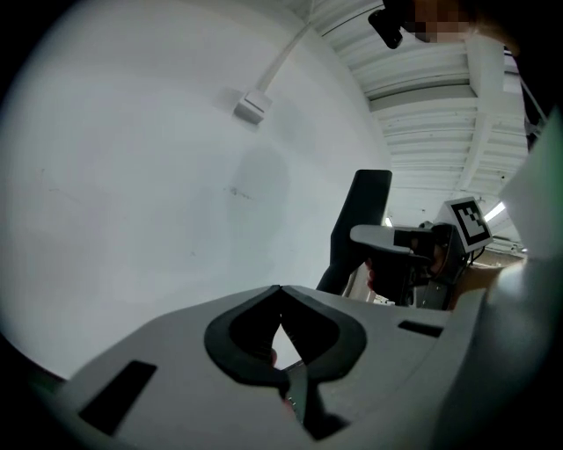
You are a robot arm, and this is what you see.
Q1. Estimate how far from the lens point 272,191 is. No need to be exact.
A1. 0.43 m

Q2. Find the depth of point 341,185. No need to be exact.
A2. 0.69 m

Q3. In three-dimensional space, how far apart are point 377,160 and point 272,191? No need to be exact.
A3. 1.39 m

